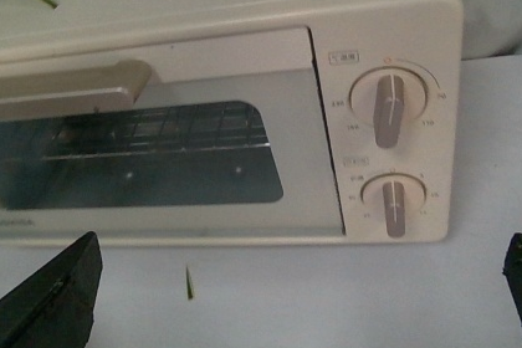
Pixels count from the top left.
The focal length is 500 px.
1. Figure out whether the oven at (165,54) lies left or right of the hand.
left
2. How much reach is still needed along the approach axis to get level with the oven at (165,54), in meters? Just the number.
0.144
